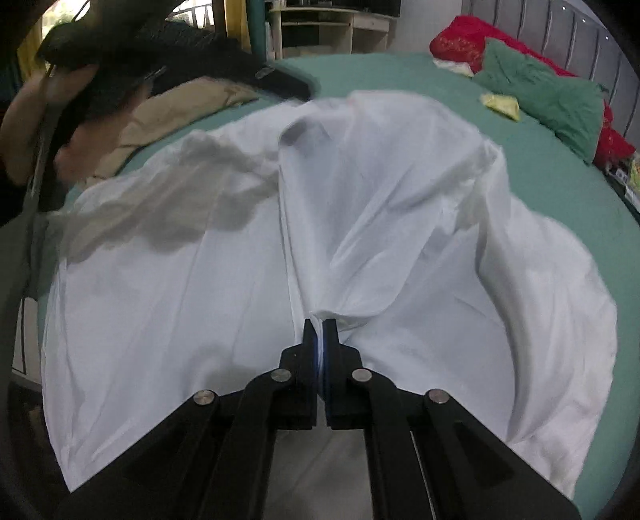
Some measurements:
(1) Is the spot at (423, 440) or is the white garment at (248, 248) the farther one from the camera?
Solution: I think the white garment at (248, 248).
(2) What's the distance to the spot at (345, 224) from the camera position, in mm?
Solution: Around 163 mm.
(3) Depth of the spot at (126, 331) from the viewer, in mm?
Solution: Roughly 125 mm from the viewpoint.
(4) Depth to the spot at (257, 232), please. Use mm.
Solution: It's 176 mm away.
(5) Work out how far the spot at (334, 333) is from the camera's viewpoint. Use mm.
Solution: Roughly 105 mm from the viewpoint.
